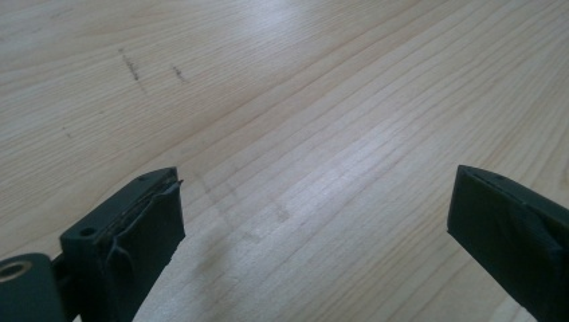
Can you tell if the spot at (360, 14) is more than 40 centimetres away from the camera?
No.

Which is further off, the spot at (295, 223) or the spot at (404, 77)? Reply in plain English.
The spot at (404, 77) is the more distant one.

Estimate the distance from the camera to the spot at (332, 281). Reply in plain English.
11.5 centimetres.

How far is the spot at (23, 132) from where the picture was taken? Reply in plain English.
The camera is 14.6 centimetres from the spot at (23, 132).

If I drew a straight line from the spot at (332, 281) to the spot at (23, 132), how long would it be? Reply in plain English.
approx 16.6 centimetres

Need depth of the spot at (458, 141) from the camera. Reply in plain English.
Roughly 14.7 centimetres from the viewpoint.

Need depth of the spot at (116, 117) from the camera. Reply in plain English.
15.1 centimetres.

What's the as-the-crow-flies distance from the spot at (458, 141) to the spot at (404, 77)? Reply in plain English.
Looks like 4.7 centimetres.

